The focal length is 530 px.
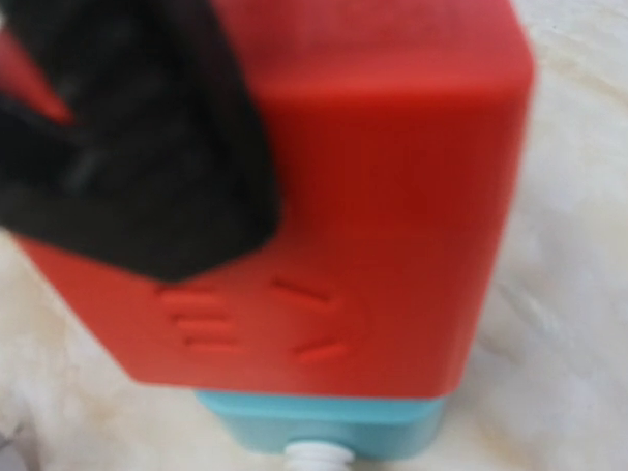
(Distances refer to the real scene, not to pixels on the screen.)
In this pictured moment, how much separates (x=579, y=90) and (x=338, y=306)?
156 mm

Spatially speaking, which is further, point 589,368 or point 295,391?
point 589,368

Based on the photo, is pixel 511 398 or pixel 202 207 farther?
pixel 511 398

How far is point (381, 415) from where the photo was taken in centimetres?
8.5

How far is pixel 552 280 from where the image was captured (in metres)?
0.131

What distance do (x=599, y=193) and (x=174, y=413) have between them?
5.23 inches

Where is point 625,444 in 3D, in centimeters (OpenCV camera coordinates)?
(7.1, 4.8, 10.6)

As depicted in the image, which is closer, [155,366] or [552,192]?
[155,366]

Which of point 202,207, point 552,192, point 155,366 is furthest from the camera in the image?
point 552,192

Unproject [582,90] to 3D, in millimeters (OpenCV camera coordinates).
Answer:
(95, -51, 171)

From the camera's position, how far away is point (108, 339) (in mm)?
71

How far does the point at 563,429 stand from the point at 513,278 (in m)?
0.040

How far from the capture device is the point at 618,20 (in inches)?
7.67

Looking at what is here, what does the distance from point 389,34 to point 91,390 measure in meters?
0.118

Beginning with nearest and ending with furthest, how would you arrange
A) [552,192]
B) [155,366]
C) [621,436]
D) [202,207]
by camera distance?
1. [202,207]
2. [155,366]
3. [621,436]
4. [552,192]

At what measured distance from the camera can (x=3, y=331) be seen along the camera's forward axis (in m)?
0.135

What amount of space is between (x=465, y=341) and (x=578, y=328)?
2.91 inches

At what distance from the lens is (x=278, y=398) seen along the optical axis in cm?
8.7

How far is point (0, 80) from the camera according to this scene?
41mm

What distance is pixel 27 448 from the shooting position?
0.379ft

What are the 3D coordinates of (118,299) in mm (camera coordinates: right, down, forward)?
(-24, 8, 62)

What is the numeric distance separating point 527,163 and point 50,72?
14.9 cm

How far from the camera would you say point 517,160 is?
0.043 metres
